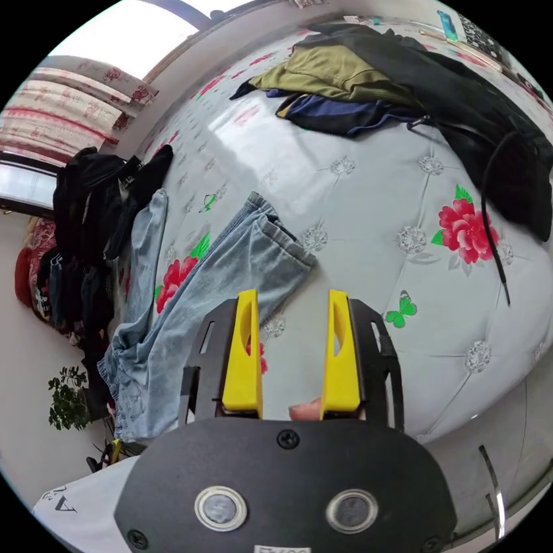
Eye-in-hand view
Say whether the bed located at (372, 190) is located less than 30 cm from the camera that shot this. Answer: yes
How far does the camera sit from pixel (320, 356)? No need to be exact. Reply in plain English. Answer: Along the camera's viewing axis, pixel (320, 356) is 20 cm out.
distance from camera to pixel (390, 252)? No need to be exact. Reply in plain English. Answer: The estimated depth of pixel (390, 252) from the camera is 18 cm.
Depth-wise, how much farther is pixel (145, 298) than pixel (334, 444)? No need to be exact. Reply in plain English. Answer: The camera's distance to pixel (145, 298) is greater than its distance to pixel (334, 444) by 43 cm.
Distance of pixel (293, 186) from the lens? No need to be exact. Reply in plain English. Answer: The distance between the lens and pixel (293, 186) is 26 cm.
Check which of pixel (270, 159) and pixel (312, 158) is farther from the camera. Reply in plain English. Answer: Seen from the camera, of pixel (270, 159) and pixel (312, 158) the further one is pixel (270, 159).
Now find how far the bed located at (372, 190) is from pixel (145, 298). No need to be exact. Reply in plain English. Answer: From pixel (145, 298) to the bed located at (372, 190) it is 60 cm.
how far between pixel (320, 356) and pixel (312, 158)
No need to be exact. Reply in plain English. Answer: Pixel (320, 356) and pixel (312, 158) are 29 cm apart.
